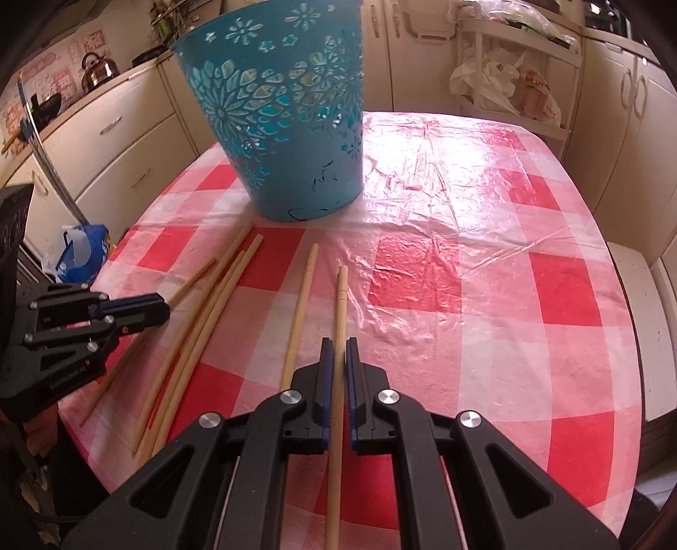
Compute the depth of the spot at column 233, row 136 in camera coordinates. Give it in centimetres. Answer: 13.5cm
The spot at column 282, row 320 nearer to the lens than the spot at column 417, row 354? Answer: no
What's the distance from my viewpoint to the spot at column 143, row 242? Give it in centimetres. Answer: 22.1cm
